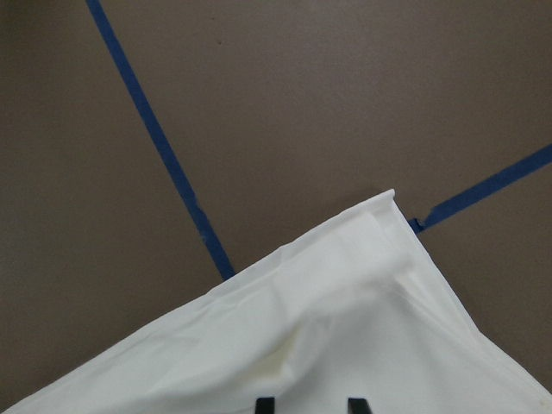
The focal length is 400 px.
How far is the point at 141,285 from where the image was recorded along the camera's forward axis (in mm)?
274

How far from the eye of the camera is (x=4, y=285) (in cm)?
29.0

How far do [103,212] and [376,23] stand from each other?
0.234 metres

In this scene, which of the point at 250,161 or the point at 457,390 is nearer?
the point at 457,390

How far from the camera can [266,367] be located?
25.1cm

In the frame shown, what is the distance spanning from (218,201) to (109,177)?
8.5cm

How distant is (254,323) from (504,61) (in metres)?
0.234

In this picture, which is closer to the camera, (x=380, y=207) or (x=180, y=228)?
(x=380, y=207)

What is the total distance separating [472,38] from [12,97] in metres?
0.344

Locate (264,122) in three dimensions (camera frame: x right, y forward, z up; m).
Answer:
(-0.009, 0.278, 0.058)

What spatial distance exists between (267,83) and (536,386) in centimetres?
25.1

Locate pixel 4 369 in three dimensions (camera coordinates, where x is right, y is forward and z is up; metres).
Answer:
(-0.193, 0.281, -0.116)

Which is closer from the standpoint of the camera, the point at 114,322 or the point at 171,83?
the point at 114,322

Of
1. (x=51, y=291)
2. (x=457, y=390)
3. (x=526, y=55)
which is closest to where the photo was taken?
(x=457, y=390)

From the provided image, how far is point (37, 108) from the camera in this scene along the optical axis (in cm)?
30.9

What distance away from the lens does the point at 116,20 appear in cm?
31.0

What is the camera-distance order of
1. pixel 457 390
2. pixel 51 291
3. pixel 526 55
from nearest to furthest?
pixel 457 390
pixel 526 55
pixel 51 291

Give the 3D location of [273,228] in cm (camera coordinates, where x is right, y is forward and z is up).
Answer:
(-0.2, 26.6, -1.5)

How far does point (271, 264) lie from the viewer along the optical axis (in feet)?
0.854

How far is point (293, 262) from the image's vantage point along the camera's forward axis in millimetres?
258

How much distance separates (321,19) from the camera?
0.283 meters

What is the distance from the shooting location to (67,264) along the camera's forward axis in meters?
0.285

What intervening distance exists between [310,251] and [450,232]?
88 mm
